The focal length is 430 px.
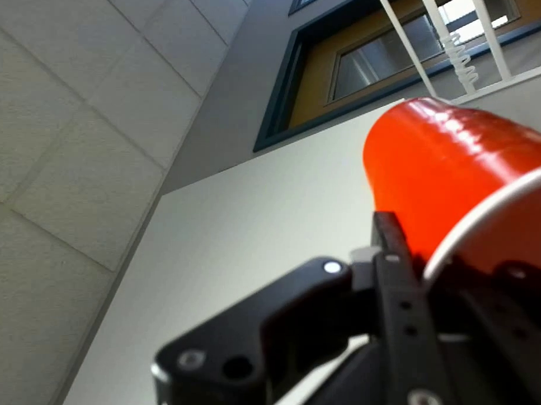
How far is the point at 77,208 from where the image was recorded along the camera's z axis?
1861 mm

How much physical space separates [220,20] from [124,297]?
214.0 centimetres

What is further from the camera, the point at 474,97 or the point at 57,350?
the point at 57,350

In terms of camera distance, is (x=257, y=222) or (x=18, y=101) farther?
(x=18, y=101)

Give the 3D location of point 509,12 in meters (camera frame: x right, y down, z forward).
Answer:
(0.801, -0.641, 1.383)

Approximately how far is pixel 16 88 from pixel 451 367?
2032mm

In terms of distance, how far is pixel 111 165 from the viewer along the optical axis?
201.4 centimetres

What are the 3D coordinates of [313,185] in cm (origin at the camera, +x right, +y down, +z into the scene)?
(10.0, -4.0, 99.5)

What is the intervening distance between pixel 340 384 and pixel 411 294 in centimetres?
2.9

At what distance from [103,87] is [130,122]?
0.194 metres

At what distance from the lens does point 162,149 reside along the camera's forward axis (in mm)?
2243

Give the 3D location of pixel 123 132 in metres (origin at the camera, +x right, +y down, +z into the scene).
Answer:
(-0.686, -0.329, 2.097)

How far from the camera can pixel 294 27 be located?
2.445 metres

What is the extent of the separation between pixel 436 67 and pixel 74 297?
5.330 ft

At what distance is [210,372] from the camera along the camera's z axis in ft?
0.280

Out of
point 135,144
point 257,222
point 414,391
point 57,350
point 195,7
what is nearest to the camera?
point 414,391

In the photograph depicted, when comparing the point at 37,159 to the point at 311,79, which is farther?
the point at 311,79

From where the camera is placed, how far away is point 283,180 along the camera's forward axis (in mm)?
1081

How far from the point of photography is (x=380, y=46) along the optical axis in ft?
6.606

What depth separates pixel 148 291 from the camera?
3.733ft

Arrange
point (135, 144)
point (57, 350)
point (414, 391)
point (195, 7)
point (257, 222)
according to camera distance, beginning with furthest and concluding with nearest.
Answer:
point (195, 7) → point (135, 144) → point (57, 350) → point (257, 222) → point (414, 391)

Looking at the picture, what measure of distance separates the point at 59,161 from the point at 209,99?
0.943 m

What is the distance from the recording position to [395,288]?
103mm
